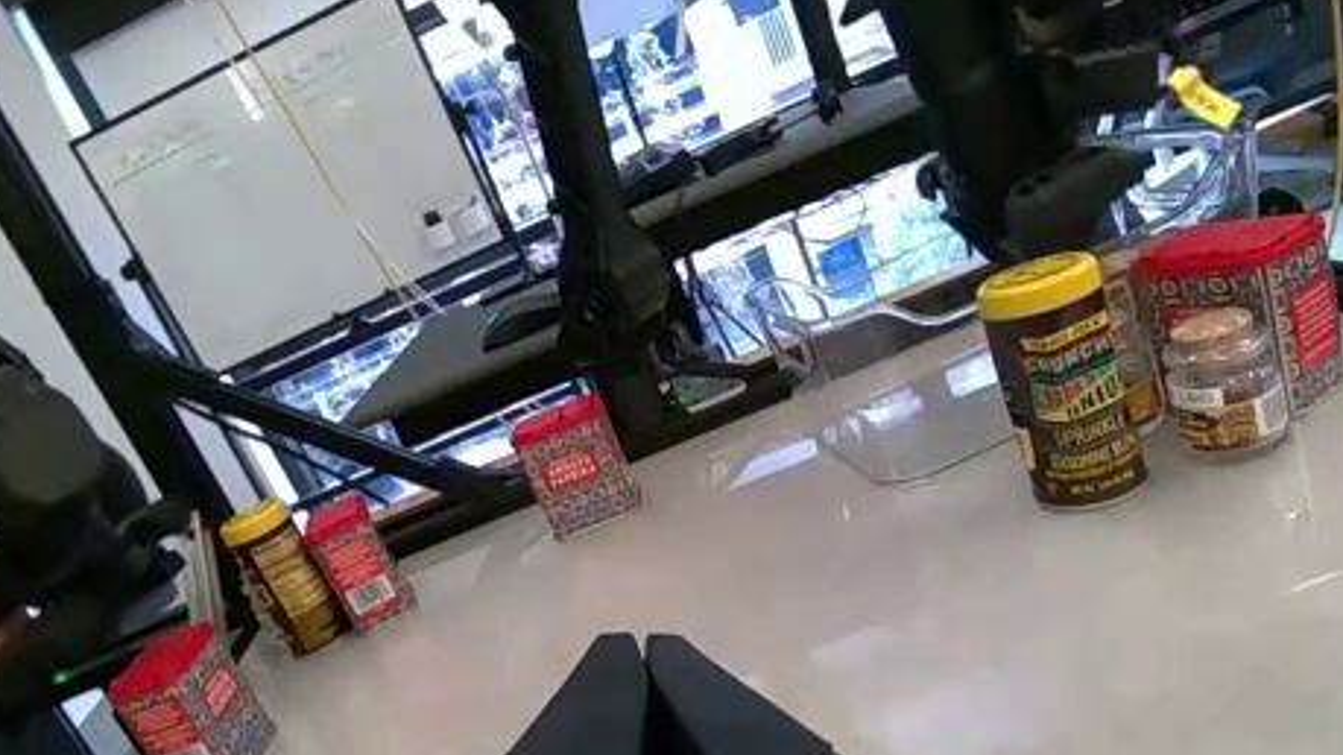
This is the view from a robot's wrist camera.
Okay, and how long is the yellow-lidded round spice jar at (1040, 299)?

11.5 cm

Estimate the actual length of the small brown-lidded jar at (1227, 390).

6.4 cm

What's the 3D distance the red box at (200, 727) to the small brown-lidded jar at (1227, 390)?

52.9 cm

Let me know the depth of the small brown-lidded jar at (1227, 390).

40.3 cm

